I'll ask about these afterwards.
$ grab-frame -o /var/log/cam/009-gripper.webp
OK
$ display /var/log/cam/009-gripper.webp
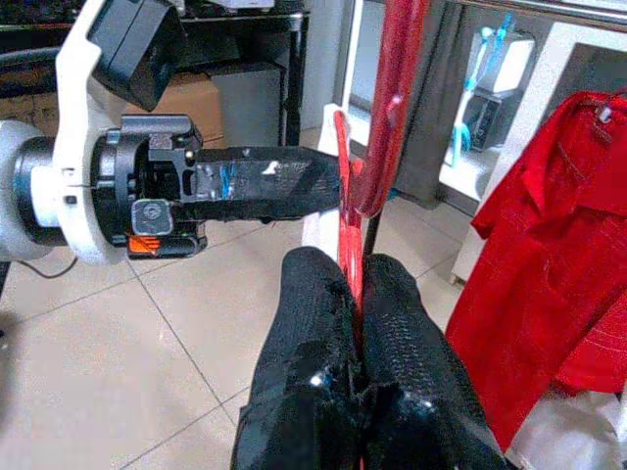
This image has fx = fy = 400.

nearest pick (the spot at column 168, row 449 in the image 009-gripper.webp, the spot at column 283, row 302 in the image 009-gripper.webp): the spot at column 283, row 302 in the image 009-gripper.webp
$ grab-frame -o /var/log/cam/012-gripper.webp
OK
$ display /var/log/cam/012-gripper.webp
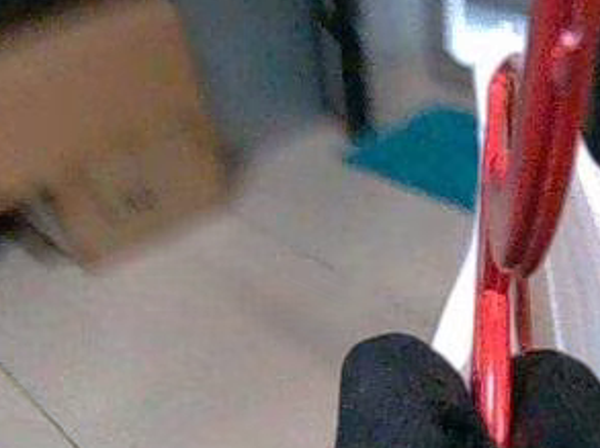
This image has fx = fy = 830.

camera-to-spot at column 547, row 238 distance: 7.3 cm
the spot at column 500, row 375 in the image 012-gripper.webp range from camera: 8.4 cm
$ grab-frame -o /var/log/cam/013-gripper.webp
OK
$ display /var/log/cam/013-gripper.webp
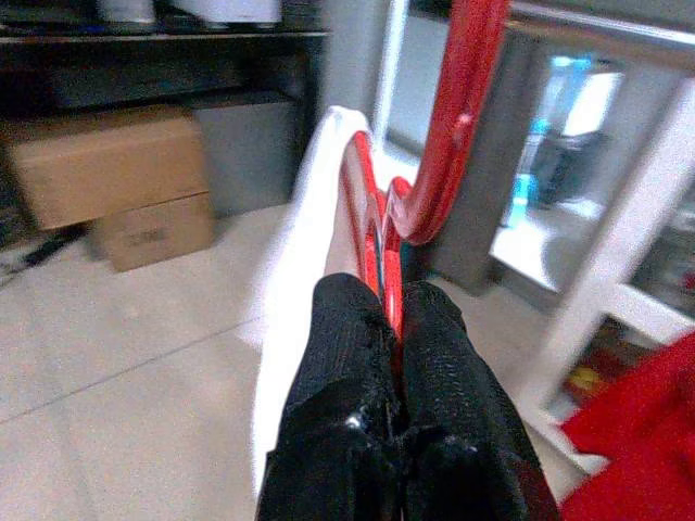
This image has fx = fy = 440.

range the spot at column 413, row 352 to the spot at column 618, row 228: 78.6 cm
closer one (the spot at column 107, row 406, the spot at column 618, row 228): the spot at column 618, row 228
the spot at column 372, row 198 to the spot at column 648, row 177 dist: 70.1 cm
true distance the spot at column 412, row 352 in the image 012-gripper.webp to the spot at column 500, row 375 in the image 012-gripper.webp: 1.0 cm
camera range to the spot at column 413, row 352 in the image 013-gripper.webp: 7.0 cm
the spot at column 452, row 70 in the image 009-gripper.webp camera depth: 131.5 cm
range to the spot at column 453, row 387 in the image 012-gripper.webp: 8.0 cm
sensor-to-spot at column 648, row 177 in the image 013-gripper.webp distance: 67.1 cm
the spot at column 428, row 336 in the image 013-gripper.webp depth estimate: 7.2 cm
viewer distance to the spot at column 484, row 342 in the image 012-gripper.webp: 8.8 cm
